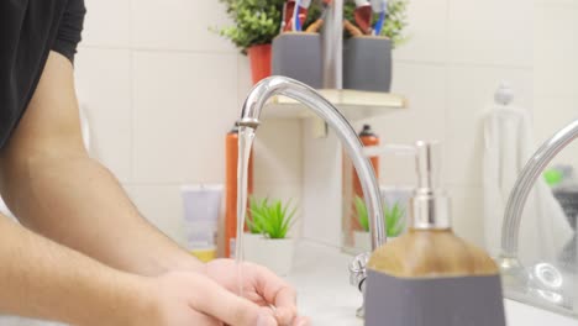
Relative to the camera, the toothbrush holder @ (298, 57) sits at a depth of 1.52 metres.
From the toothbrush holder @ (298, 57) to the chrome faucet @ (347, 143) it is 0.42 metres.
The z-distance from the camera to the chrome faucet @ (347, 143) is 1.12 metres.
